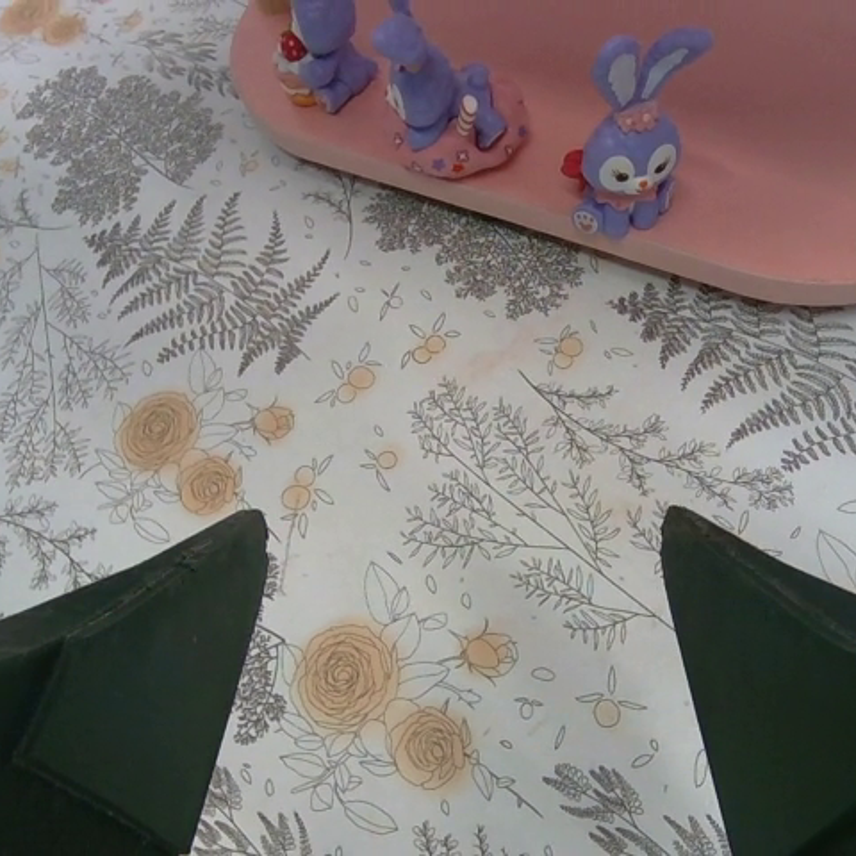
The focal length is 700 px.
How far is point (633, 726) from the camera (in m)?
0.243
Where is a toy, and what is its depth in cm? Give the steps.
Location: (630, 156)
Endpoints: (604, 232), (653, 45)
Size in the image = √((653 − 604)² + (232 − 45)²) = 193 px
Physical size ≈ 7.3 cm
Distance = focal length × physical size / size in the image = 700 × 7.3 / 193 = 26.5 cm
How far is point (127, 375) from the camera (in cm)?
33.9
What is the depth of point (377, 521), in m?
0.288
